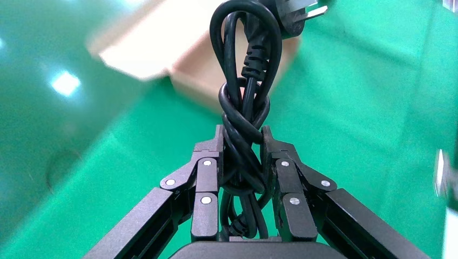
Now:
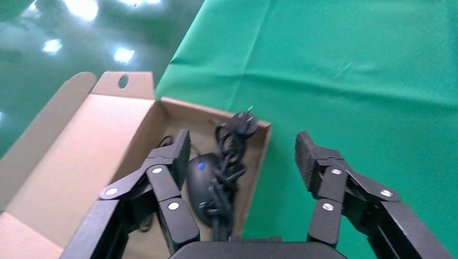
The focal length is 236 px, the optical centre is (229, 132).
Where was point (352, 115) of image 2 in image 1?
[353, 40]
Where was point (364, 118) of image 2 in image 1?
[361, 44]
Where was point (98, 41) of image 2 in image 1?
out of view
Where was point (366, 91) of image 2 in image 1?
[366, 30]
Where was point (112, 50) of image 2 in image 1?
out of view
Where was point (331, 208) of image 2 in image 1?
on the gripper
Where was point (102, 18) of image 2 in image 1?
out of view
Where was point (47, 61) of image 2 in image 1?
out of view
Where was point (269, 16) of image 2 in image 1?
out of view
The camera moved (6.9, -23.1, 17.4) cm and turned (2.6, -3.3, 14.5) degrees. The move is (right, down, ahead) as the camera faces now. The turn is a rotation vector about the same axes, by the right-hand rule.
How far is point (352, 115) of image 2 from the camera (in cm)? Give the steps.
Match in image 1: (353, 40)
Lens distortion: small
With the camera's turn undone = (353, 40) rotated by (-2.6, 3.3, -14.5) degrees = (342, 20)
Parallax in y = 20 − 115 = -95 px
Pixels from centre = 20 − 132 = -112 px
Depth = (focal length × move down − pixels from centre × move ahead) / parallax = (236 × (-23.1) − (-112) × 17.4) / (-95) = (-5451.6 − (-1948.8)) / (-95) = -3502.8 / (-95) = 36.9 cm
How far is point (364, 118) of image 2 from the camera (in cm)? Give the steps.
Match in image 1: (361, 44)
Lens distortion: small
With the camera's turn undone = (361, 44) rotated by (-2.6, 3.3, -14.5) degrees = (351, 21)
Parallax in y = 21 − 118 = -97 px
Pixels from centre = 21 − 132 = -111 px
Depth = (focal length × move down − pixels from centre × move ahead) / parallax = (236 × (-23.1) − (-111) × 17.4) / (-97) = (-5451.6 − (-1931.4)) / (-97) = -3520.2 / (-97) = 36.3 cm
